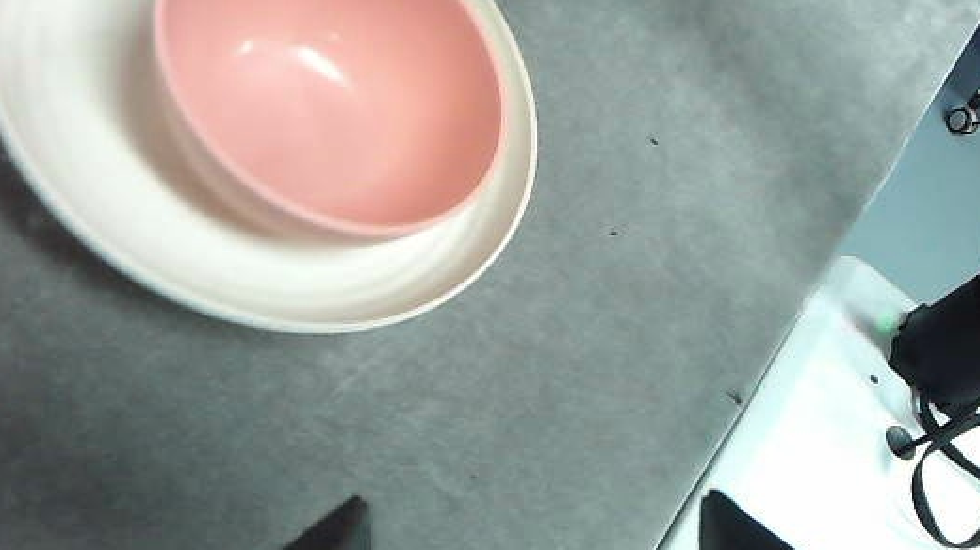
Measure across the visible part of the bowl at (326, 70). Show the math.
Physical size ≈ 14.1 cm
Edges: (159, 69), (494, 69)
Size in the image = 494 - 159 = 335 px
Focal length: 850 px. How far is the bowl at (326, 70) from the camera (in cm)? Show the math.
Depth = focal length · physical size / size in the image = 850 · 14.1 / 335 = 35.8 cm
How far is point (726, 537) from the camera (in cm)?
10.4
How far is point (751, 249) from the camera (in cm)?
49.5
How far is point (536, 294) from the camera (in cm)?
41.4
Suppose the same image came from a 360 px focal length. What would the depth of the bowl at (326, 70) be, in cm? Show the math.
Depth = focal length · physical size / size in the image = 360 · 14.1 / 335 = 15.2 cm
